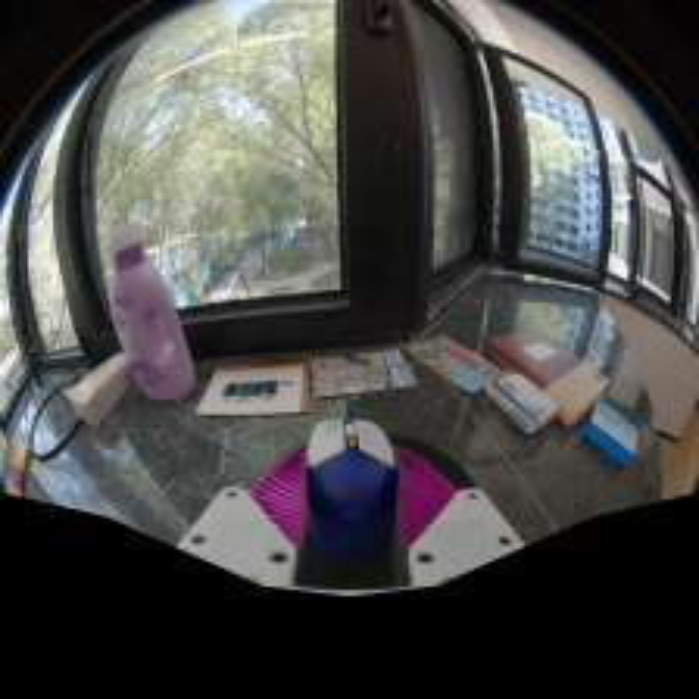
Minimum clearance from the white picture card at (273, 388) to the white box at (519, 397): 24.5 cm
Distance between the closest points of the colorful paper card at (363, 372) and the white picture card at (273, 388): 0.9 cm
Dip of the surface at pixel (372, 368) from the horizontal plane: 1°
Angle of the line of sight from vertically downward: 59°
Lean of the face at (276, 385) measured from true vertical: 90°
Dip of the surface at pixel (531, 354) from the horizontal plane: 1°
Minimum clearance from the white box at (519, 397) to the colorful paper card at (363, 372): 10.2 cm
